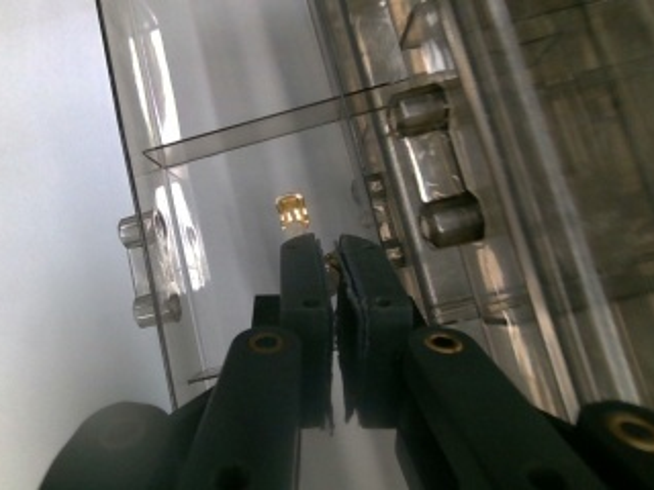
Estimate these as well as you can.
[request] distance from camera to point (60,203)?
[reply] 17.8 centimeters.
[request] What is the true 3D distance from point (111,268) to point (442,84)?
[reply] 14.4 centimeters.
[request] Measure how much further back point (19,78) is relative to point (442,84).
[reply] 8.7 centimeters.
